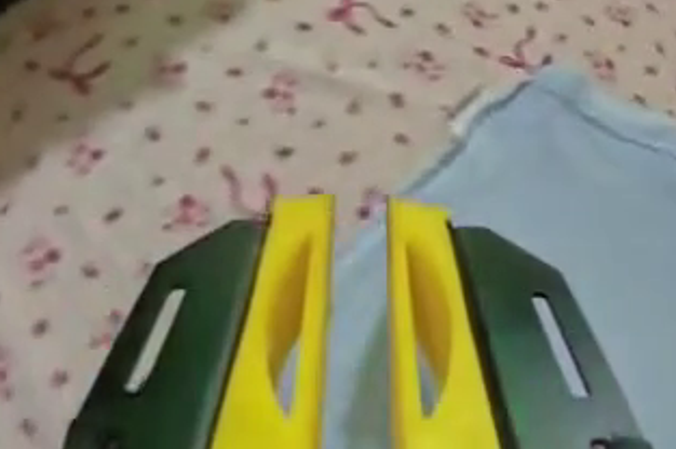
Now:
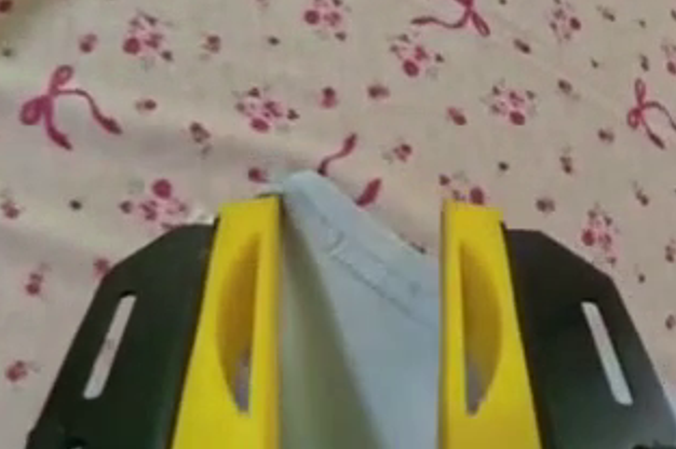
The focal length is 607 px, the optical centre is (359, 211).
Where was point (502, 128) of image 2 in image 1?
[618, 30]
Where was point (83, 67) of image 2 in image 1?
out of view
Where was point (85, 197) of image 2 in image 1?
[380, 59]
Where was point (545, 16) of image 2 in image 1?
out of view
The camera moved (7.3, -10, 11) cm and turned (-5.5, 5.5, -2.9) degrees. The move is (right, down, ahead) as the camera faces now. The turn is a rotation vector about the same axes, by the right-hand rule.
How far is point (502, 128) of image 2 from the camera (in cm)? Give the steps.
Match in image 1: (618, 30)
Lens distortion: too large to triangulate
Estimated depth ≈ 22.1 cm
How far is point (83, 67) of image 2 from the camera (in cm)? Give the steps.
Match in image 1: out of view, so can't triangulate
Estimated depth ≈ 19.2 cm
